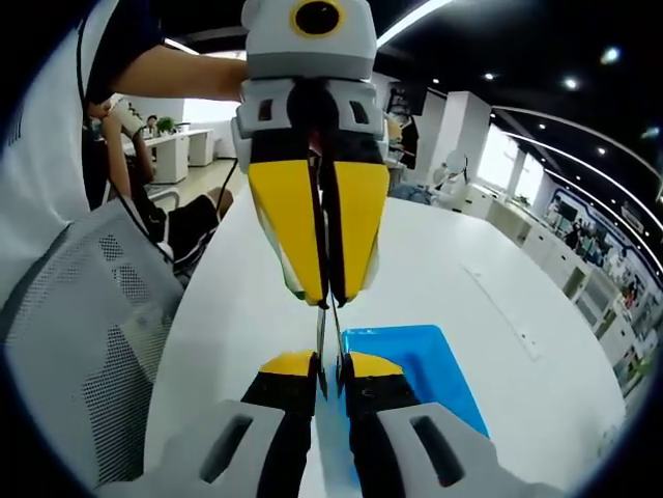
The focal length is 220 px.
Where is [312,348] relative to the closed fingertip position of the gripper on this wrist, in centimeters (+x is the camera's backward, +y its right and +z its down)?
(-11.3, -2.9, 4.8)

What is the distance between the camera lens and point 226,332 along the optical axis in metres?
0.227

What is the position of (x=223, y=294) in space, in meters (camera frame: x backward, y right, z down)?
(-0.275, -0.154, 0.056)

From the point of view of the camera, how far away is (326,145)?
88 mm

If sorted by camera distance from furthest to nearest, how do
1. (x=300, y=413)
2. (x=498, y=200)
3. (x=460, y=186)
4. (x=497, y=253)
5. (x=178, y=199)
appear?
1. (x=498, y=200)
2. (x=460, y=186)
3. (x=178, y=199)
4. (x=497, y=253)
5. (x=300, y=413)

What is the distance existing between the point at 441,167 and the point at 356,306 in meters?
2.270

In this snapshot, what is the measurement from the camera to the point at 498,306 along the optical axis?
36.9cm

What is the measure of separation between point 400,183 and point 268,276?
226.3 cm

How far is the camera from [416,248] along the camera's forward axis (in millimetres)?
507

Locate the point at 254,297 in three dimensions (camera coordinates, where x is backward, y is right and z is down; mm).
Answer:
(-286, -110, 59)

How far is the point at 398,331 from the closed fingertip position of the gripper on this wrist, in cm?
11.6

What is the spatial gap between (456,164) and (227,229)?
2.325 metres

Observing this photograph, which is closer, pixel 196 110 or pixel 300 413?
pixel 300 413

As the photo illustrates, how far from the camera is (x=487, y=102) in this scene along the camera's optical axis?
282.8 centimetres

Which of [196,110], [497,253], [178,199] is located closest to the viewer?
[497,253]

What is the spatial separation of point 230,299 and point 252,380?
0.122 m

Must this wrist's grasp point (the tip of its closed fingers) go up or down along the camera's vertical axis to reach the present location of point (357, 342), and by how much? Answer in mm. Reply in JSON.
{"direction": "down", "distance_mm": 29}

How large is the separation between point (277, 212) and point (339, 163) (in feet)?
0.105

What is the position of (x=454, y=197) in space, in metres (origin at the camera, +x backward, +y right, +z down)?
(-2.001, 1.266, -0.593)

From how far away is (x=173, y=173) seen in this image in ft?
8.300

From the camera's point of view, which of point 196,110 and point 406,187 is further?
point 196,110

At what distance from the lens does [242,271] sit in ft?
1.062

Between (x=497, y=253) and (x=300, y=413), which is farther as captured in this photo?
(x=497, y=253)

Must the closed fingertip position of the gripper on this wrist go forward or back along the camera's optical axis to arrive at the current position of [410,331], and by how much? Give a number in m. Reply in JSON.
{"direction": "forward", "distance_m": 0.098}

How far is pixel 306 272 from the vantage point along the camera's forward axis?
7.2 centimetres

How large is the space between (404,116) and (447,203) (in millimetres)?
992

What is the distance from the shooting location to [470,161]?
11.636 feet
